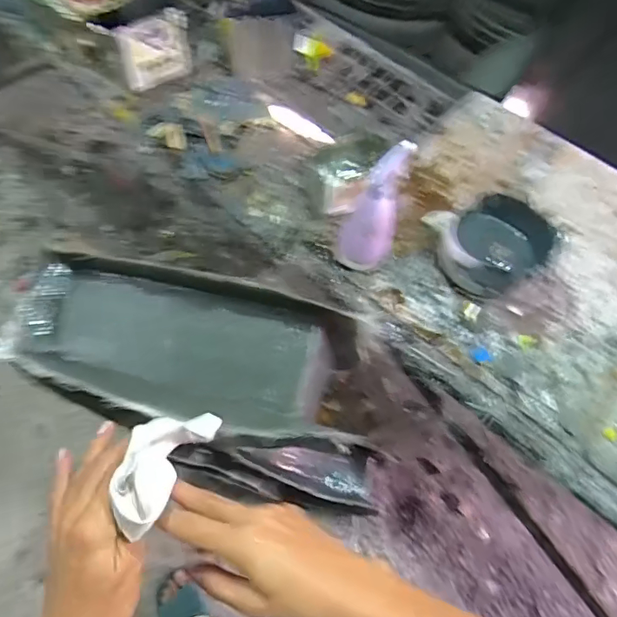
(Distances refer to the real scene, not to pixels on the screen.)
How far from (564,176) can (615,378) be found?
41.0 centimetres

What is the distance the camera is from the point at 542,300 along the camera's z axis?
2.563ft

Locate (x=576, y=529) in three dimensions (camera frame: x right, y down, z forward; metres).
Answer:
(0.725, 0.598, 1.308)

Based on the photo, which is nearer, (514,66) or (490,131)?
(490,131)

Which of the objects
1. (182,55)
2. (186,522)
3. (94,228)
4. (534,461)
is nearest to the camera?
(186,522)

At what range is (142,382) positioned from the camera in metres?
0.638

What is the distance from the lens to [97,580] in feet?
1.031

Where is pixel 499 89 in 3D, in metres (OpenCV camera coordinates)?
(0.637, -0.732, 1.614)

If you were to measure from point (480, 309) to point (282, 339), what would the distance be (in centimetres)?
38.4

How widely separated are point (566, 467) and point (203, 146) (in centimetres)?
81.4

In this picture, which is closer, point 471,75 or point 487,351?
point 487,351

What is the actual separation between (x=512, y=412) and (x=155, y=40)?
961 mm

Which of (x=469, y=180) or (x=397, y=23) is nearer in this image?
(x=469, y=180)

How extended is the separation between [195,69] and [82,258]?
1.984ft

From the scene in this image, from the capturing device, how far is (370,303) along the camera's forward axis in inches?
31.94

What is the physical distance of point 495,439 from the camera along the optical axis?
0.739 m

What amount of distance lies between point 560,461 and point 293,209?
2.024ft

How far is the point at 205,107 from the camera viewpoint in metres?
1.003

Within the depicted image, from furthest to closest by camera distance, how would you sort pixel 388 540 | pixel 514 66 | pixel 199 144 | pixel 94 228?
1. pixel 94 228
2. pixel 514 66
3. pixel 388 540
4. pixel 199 144

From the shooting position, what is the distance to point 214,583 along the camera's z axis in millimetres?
344

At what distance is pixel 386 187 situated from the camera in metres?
0.734

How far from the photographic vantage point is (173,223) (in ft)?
5.483

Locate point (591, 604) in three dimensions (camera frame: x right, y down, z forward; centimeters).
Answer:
(49.8, 52.1, 85.2)
